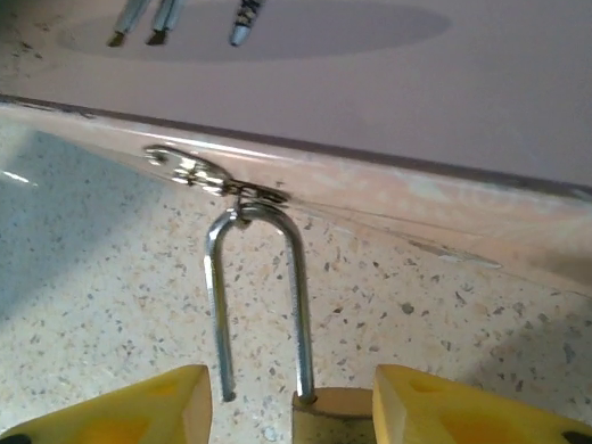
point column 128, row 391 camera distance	3.1 inches
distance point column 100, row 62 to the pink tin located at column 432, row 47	3.0 inches
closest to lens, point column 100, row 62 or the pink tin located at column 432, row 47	The pink tin located at column 432, row 47
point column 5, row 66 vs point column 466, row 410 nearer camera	Point column 466, row 410
